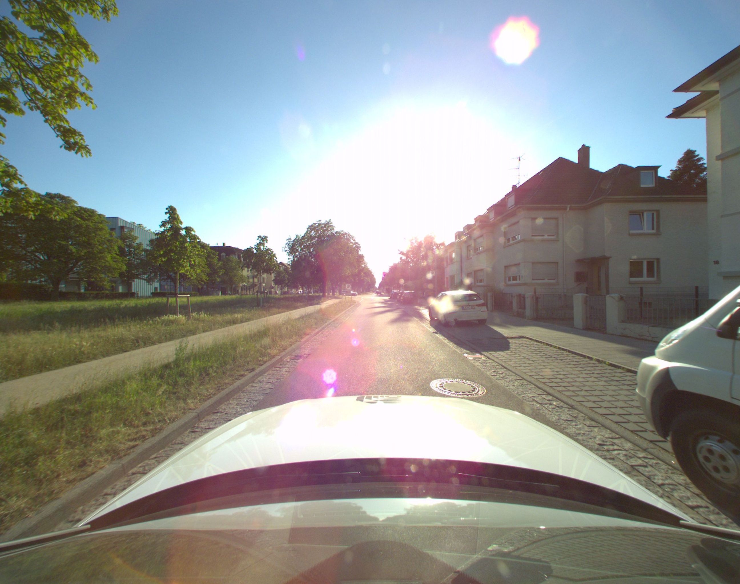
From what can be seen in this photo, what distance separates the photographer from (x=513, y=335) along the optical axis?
8649mm

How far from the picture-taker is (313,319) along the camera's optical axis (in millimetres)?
12303

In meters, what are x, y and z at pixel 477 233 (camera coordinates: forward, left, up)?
(25.84, -9.53, 5.23)

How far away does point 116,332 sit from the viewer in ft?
24.1

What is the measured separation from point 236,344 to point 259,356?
3.72 feet

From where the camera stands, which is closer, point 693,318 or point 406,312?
point 693,318

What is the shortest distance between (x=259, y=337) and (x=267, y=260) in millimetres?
12454

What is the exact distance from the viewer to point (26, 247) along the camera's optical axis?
25246 millimetres

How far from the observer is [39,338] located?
6297mm

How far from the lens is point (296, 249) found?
132ft

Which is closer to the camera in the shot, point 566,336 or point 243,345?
point 243,345

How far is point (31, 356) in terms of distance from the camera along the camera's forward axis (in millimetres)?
5030

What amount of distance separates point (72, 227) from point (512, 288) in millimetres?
40505

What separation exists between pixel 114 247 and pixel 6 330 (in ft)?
97.7

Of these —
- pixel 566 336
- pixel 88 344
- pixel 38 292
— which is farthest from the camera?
pixel 38 292

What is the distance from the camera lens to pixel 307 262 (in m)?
38.3

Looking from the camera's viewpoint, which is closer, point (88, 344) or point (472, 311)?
point (88, 344)

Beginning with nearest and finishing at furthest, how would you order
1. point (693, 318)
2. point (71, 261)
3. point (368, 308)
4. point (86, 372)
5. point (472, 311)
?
point (693, 318), point (86, 372), point (472, 311), point (368, 308), point (71, 261)

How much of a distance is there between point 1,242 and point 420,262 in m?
59.2

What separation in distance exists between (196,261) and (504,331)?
12.4 metres

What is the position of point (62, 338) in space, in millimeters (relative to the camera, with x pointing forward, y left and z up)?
(6064, 6849, -1047)

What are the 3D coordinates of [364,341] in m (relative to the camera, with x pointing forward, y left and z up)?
(8.07, 0.31, -1.47)

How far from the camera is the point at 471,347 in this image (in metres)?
7.45
